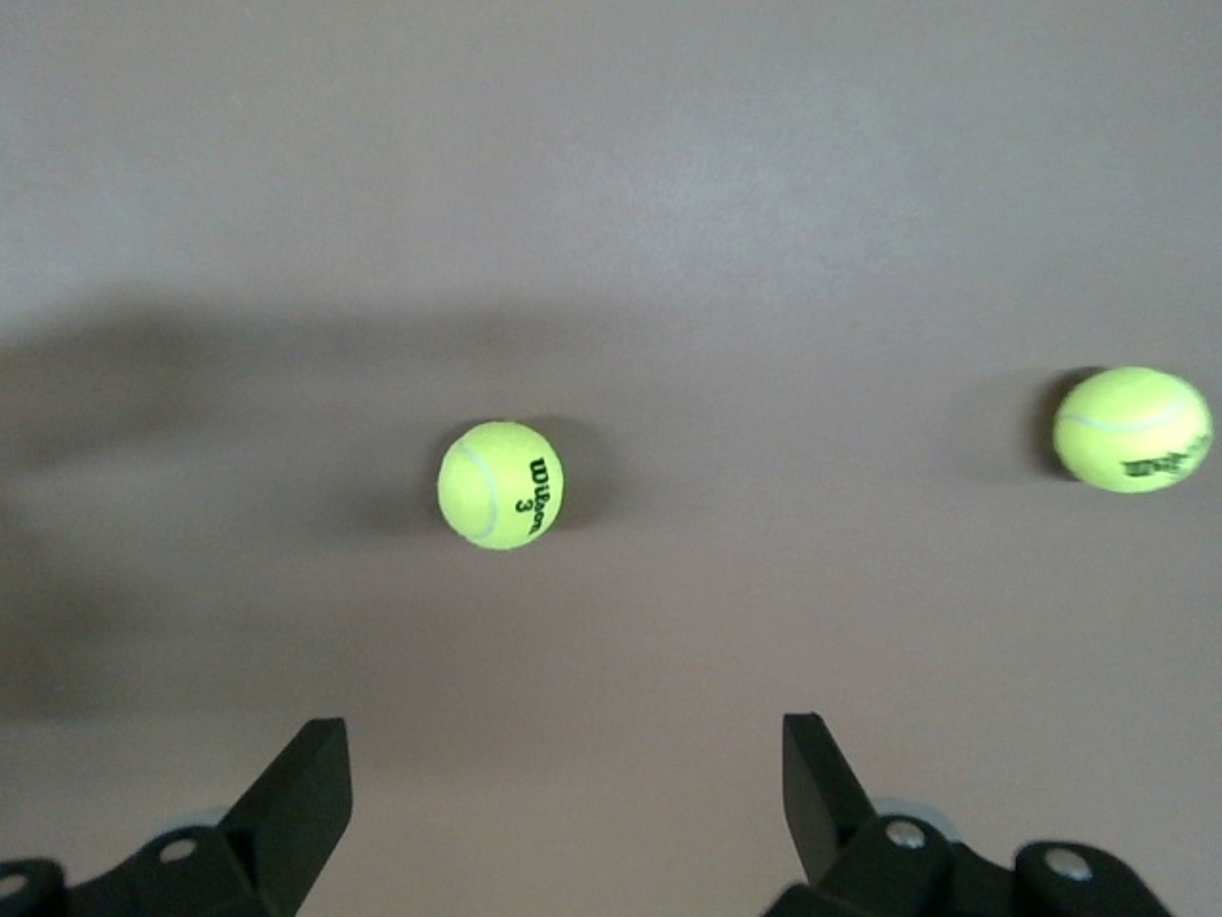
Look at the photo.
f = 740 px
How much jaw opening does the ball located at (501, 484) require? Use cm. Close to 6.7 cm.
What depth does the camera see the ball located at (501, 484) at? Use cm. Around 37.2 cm.
